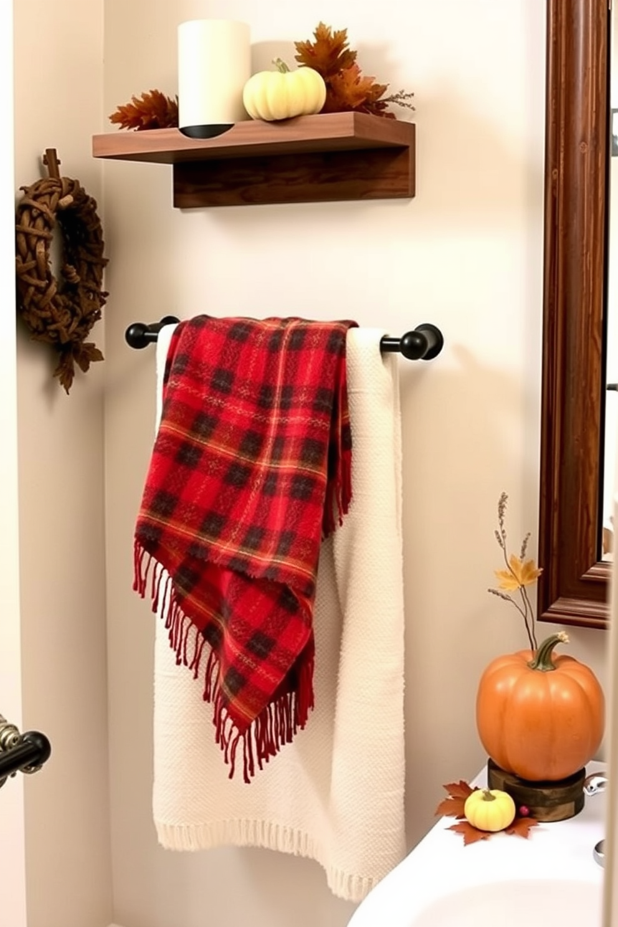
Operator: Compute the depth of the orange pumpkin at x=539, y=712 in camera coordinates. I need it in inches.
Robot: 76.9in.
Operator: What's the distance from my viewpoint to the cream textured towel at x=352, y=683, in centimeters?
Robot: 213.6cm.
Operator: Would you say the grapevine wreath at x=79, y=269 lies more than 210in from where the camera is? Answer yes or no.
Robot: No.
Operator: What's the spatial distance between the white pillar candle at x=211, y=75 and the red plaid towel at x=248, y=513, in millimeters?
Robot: 539mm.
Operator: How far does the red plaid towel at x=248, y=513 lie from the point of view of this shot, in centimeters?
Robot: 213.5cm.
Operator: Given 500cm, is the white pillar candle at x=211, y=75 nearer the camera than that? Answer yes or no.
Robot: Yes.
